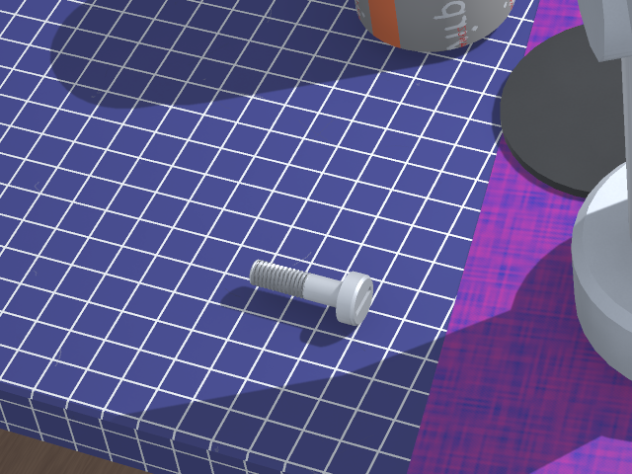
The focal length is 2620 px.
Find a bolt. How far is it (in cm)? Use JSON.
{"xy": [318, 288], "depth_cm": 94.5}
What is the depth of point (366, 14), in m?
1.034
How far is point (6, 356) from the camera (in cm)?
95.9
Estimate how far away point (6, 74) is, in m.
1.058
